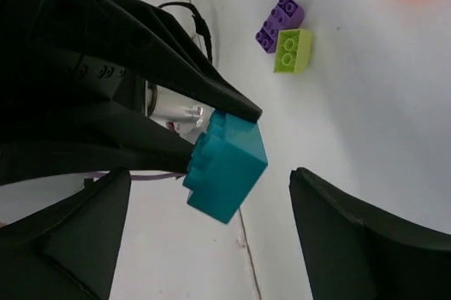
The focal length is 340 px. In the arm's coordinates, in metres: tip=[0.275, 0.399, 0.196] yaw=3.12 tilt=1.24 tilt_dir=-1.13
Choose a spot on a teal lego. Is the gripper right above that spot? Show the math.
Teal lego: at (228, 164)
Spot straight below the gripper: (411, 174)
Gap right in the picture ≈ 0.021 m (measured in the arm's xy plane; from this camera angle, the point appears left of the landing spot)
Gap up in the picture ≈ 0.003 m
Picture right, in the arm's axes = (cos(yaw), sin(yaw)) = (cos(3.12), sin(3.12)) = (-1.000, 0.022)
Picture up, in the arm's axes = (-sin(yaw), cos(yaw)) = (-0.022, -1.000)
Move = gap right × picture right + gap up × picture up = 0.021 × (-1.000, 0.022) + 0.003 × (-0.022, -1.000) = (-0.021, -0.003) m
Target = tip + move = (0.275, 0.399) + (-0.021, -0.003) = (0.254, 0.396) m
Length of the move = √((-0.021)² + (-0.003)²) = 0.021 m
Lined up (within 0.02 m)? 0.021 ≥ 0.02, so no
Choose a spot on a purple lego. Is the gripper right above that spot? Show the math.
Purple lego: at (287, 16)
Spot straight below the gripper: (411, 174)
Gap right in the picture ≈ -0.103 m
Gap up in the picture ≈ 0.174 m
Picture right, in the arm's axes = (cos(yaw), sin(yaw)) = (cos(3.12), sin(3.12)) = (-1.000, 0.022)
Picture up, in the arm's axes = (-sin(yaw), cos(yaw)) = (-0.022, -1.000)
Move = gap right × picture right + gap up × picture up = -0.103 × (-1.000, 0.022) + 0.174 × (-0.022, -1.000) = (0.099, -0.176) m
Target = tip + move = (0.275, 0.399) + (0.099, -0.176) = (0.374, 0.223) m
Length of the move = √(0.099² + (-0.176)²) = 0.202 m
Lined up (within 0.02 m)? 0.202 ≥ 0.02, so no
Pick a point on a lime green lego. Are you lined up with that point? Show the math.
Lime green lego: at (293, 44)
Spot straight below the gripper: (411, 174)
Gap right in the picture ≈ -0.095 m
Gap up in the picture ≈ 0.138 m
Picture right, in the arm's axes = (cos(yaw), sin(yaw)) = (cos(3.12), sin(3.12)) = (-1.000, 0.022)
Picture up, in the arm's axes = (-sin(yaw), cos(yaw)) = (-0.022, -1.000)
Move = gap right × picture right + gap up × picture up = -0.095 × (-1.000, 0.022) + 0.138 × (-0.022, -1.000) = (0.092, -0.140) m
Target = tip + move = (0.275, 0.399) + (0.092, -0.140) = (0.367, 0.259) m
Length of the move = √(0.092² + (-0.140)²) = 0.168 m
Lined up (within 0.02 m)? 0.168 ≥ 0.02, so no
